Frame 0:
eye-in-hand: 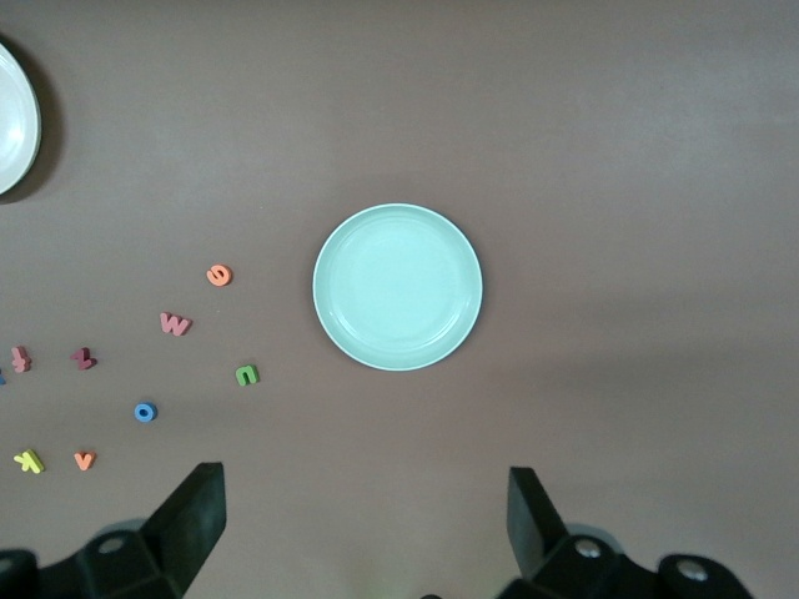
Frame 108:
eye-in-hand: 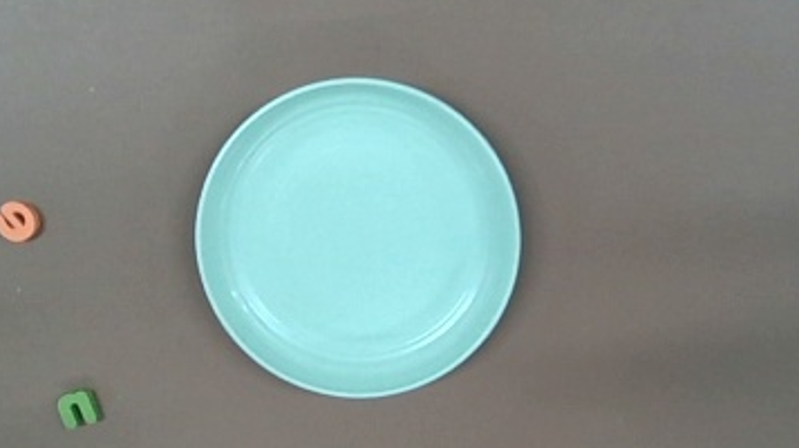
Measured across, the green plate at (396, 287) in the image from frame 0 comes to 19.9 cm.
